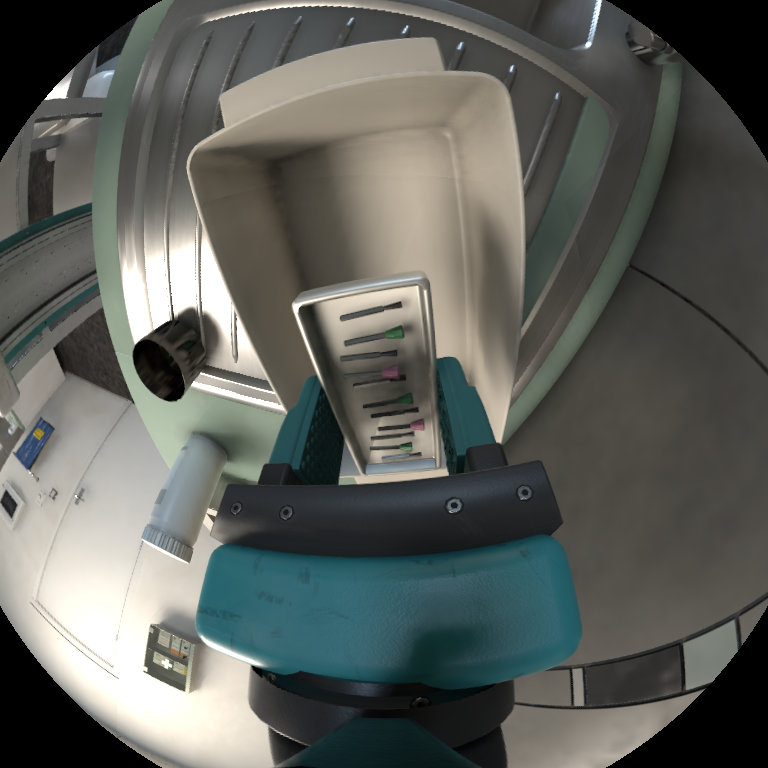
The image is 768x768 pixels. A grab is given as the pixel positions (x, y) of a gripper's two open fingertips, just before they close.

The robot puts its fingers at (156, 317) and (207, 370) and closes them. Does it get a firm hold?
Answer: Yes

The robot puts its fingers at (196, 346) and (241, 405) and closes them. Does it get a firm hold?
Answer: No

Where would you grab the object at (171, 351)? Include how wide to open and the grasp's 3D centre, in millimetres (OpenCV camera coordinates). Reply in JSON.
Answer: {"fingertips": [[162, 315], [207, 377]], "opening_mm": 89, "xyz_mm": [-219, -40, 235]}

